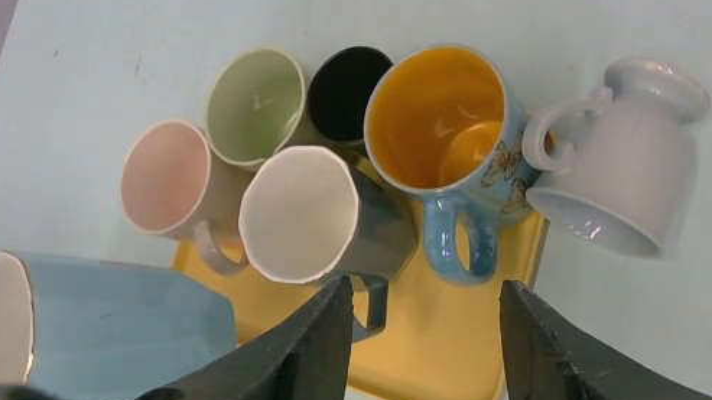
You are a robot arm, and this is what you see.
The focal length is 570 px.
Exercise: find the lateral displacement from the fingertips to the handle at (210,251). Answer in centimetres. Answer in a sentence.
I need to move sideways to line up with the handle at (210,251), and the move is 15.1 cm to the left.
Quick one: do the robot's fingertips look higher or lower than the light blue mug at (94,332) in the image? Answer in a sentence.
The robot's fingertips are higher in the image.
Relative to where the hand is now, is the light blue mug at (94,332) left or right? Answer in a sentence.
To center on the light blue mug at (94,332), the arm must translate left.
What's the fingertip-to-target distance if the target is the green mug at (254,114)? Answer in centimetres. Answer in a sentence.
The Euclidean distance from the gripper fingertips to the green mug at (254,114) is 33.7 cm.
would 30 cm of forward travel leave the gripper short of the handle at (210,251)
no
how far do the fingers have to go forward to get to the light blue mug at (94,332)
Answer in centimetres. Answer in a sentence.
Ignoring sideways offset, the light blue mug at (94,332) is ahead of the fingertips along the approach axis by 4.0 cm.
